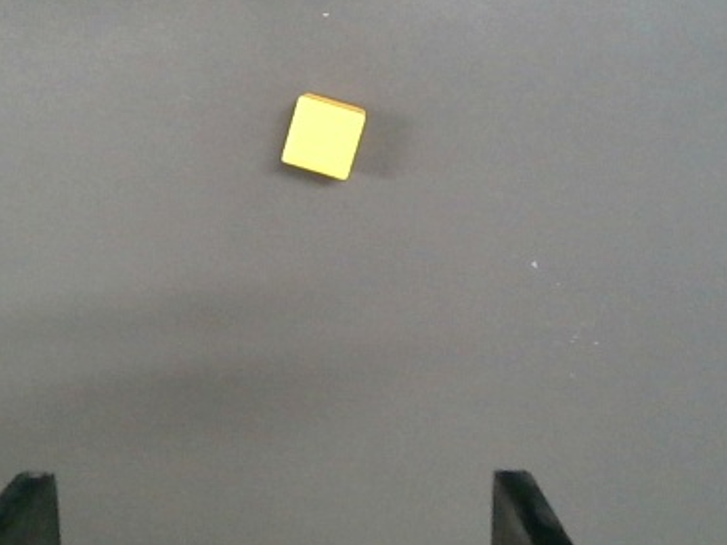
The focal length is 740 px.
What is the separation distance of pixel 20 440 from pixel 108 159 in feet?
0.892

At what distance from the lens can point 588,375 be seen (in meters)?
0.630

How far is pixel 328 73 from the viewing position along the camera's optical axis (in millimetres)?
567

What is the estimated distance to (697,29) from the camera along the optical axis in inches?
21.96

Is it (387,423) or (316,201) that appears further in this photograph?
(387,423)

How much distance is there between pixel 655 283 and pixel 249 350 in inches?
13.16

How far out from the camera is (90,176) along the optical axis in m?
0.588

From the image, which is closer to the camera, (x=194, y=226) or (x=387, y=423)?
(x=194, y=226)

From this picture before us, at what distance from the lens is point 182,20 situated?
556 millimetres

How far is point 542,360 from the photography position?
0.627 m

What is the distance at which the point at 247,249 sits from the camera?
23.75 inches

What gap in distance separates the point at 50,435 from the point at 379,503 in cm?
29.9

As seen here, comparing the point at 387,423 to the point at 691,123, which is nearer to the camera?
the point at 691,123

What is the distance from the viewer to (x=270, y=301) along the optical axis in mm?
615

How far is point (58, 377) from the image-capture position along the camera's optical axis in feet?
2.080

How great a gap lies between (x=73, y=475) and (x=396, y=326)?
1.061 ft

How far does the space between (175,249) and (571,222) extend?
12.59 inches

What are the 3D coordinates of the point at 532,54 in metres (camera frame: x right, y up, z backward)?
(0.128, 0.165, -0.563)

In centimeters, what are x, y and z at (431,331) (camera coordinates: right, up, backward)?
(5.5, -4.8, -62.1)

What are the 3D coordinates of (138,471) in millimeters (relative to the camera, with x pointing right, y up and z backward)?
(-201, -178, -657)

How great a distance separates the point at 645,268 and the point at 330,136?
0.276 m
